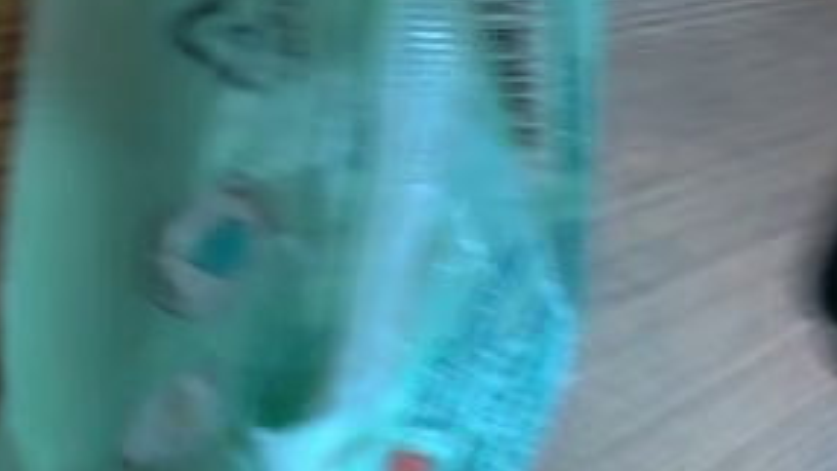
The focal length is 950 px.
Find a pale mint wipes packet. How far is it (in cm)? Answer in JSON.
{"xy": [294, 273], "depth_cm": 9.7}
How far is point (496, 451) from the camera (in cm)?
12.3
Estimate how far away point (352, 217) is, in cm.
9.5
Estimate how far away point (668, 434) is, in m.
0.23
